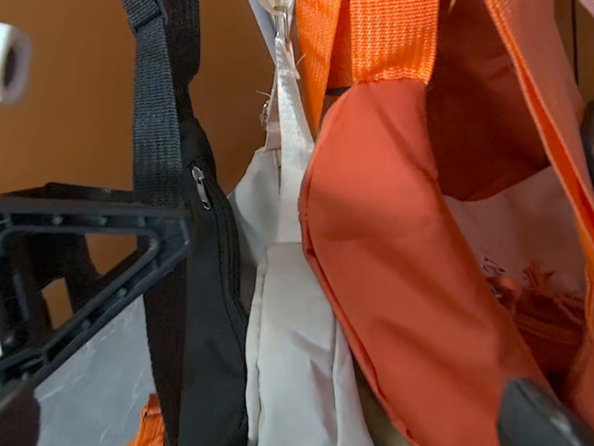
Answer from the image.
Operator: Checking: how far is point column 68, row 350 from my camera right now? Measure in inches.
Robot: 7.1in
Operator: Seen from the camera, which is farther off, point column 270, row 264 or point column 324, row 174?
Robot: Point column 270, row 264
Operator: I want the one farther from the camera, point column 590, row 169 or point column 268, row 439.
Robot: Point column 268, row 439
